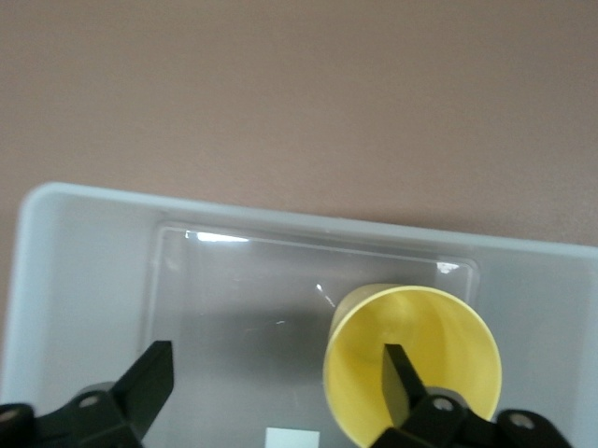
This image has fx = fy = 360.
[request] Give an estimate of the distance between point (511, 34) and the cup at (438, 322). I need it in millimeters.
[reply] 202
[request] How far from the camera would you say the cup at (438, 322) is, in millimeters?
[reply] 209
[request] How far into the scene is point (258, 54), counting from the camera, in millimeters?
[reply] 248
